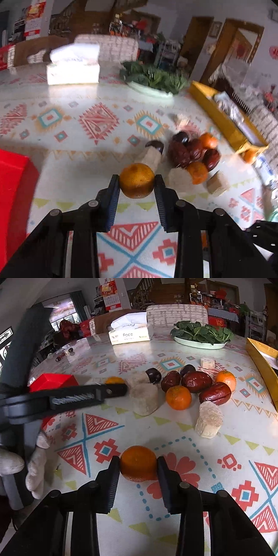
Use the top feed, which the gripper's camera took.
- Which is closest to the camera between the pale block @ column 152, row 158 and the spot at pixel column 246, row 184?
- the pale block @ column 152, row 158
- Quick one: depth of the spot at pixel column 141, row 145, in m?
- 0.200 m
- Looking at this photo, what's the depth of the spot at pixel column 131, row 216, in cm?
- 12.3 cm
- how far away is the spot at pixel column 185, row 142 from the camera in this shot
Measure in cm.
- 20.2 cm
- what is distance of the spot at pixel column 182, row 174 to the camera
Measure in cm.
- 14.2 cm
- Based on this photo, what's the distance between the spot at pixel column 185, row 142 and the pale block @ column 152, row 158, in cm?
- 7.9 cm
